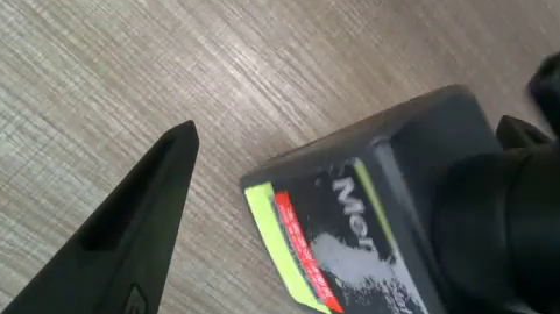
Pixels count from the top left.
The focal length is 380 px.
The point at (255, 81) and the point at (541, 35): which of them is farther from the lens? point at (541, 35)
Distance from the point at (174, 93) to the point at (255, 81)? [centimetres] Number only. 4
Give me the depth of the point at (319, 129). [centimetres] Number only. 18
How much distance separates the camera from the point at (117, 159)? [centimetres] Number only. 16
